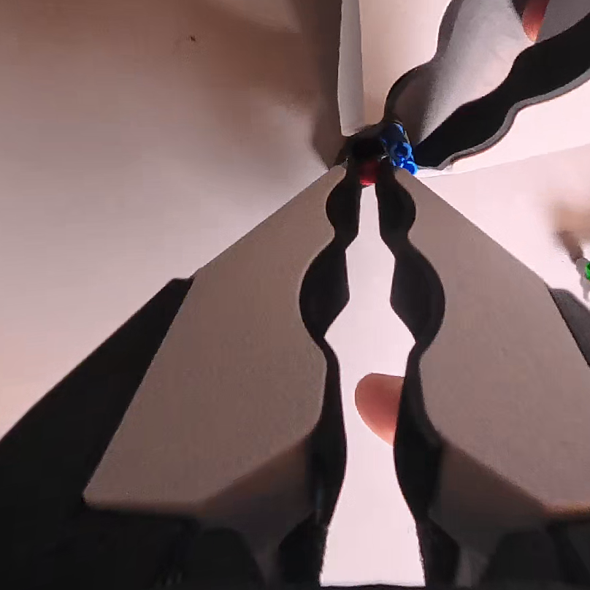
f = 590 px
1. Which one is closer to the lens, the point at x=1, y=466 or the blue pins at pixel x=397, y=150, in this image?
Comparing the point at x=1, y=466 with the blue pins at pixel x=397, y=150, the nearer to the camera is the point at x=1, y=466.
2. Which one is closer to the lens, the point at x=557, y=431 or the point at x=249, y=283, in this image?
Comparing the point at x=557, y=431 with the point at x=249, y=283, the nearer to the camera is the point at x=557, y=431.
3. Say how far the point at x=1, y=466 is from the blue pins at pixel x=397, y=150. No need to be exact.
The estimated distance from the blue pins at pixel x=397, y=150 to the point at x=1, y=466 is 0.10 m.
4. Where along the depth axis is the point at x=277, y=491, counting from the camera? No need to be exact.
The camera sees the point at x=277, y=491 at a depth of 0.07 m.
